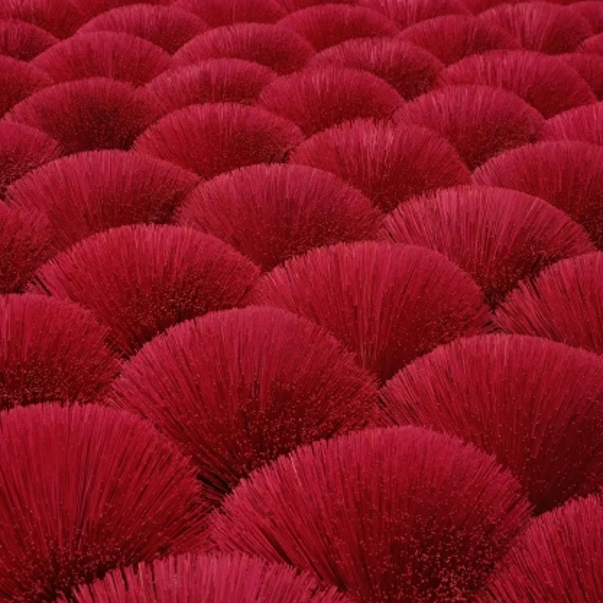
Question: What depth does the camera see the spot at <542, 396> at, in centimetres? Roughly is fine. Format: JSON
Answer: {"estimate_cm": 337}

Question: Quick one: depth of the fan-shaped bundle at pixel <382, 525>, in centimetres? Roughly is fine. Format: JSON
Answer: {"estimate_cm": 306}

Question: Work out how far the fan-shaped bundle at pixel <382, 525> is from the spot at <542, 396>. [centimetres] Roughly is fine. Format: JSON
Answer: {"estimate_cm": 55}

